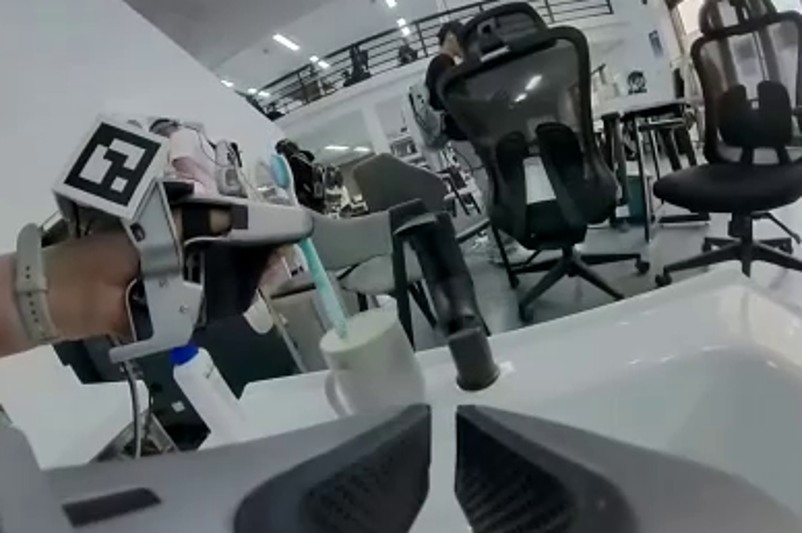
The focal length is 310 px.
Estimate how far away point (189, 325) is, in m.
0.175
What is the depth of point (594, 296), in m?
1.245
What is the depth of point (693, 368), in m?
0.225
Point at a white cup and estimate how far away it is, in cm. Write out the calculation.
Position in the image: (373, 364)
Opposite edges: (329, 370), (412, 353)
Apparent size = sqrt((412 - 329)**2 + (370 - 353)**2) = 85 px
True size ~ 7.8 cm
Depth = focal length * true size / apparent size = 310 * 7.8 / 85 = 28.4 cm
